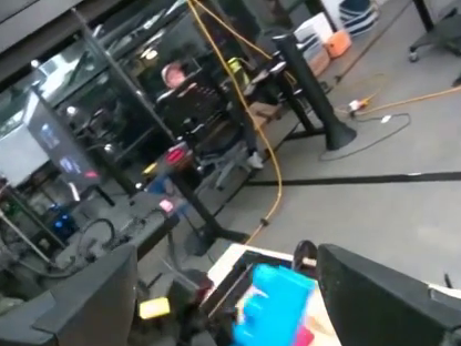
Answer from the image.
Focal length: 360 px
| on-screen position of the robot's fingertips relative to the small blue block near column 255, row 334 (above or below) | above |
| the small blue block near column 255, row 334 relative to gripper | right by 4.8 cm, then down by 20.4 cm, then forward by 19.7 cm |
